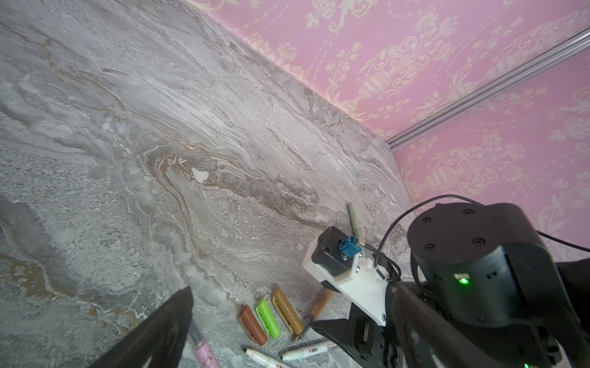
Operator: Determine the displacement, expressed in the gripper frame, that brings the fingertips to the smooth plastic pale green pen located at (263, 311).
1) 1 inch to the left, 6 inches down, 3 inches forward
2) 1 inch to the right, 6 inches up, 3 inches forward
3) 1 inch to the left, 6 inches up, 3 inches forward
4) 1 inch to the right, 6 inches down, 3 inches forward
Robot: 1
